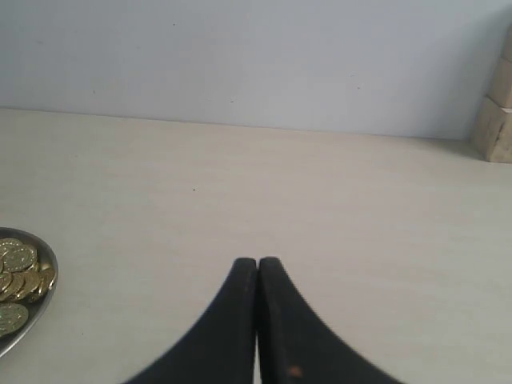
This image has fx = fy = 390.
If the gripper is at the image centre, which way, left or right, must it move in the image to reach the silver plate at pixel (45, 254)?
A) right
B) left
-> B
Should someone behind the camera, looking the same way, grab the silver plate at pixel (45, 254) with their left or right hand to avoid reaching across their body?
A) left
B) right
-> A
